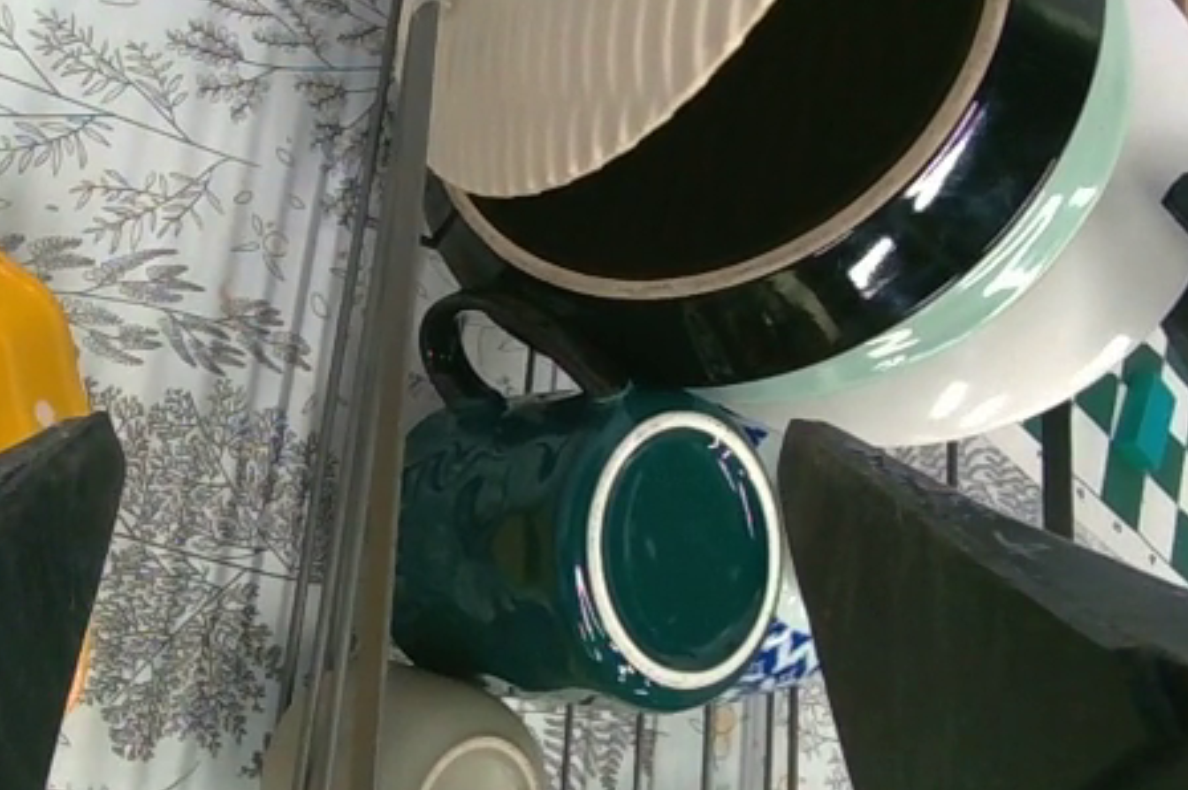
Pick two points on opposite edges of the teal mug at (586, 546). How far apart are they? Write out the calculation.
Real size: about 8.0 cm
Opposite edges: (566, 693), (611, 375)
Size in the image = sqrt((611 - 566)^2 + (693 - 375)^2) = 321 px
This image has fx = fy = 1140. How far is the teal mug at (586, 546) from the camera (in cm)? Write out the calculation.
Distance from the camera = focal length * real size / size in the image = 1140 * 8.0 / 321 = 28.4 cm
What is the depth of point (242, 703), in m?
0.331
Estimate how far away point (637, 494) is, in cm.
28.3
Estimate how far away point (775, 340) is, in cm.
28.4
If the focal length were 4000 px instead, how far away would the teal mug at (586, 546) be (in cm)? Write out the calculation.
Distance from the camera = focal length * real size / size in the image = 4000 * 8.0 / 321 = 99.7 cm
